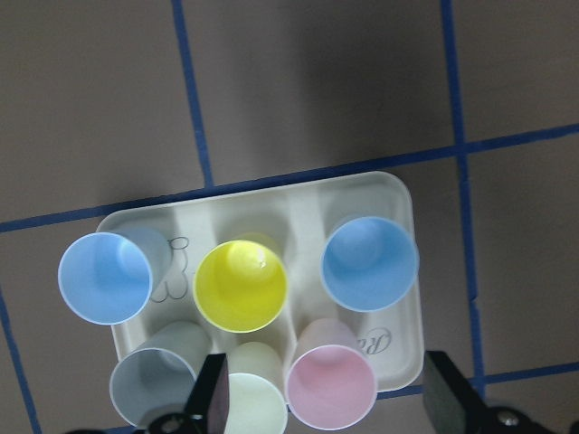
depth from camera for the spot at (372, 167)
Depth: 15.8 in.
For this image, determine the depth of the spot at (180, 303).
The depth is 16.8 in.
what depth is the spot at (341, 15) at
15.0 in from the camera.
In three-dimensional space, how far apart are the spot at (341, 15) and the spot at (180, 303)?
Around 12.5 in, point to point.
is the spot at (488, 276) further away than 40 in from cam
no
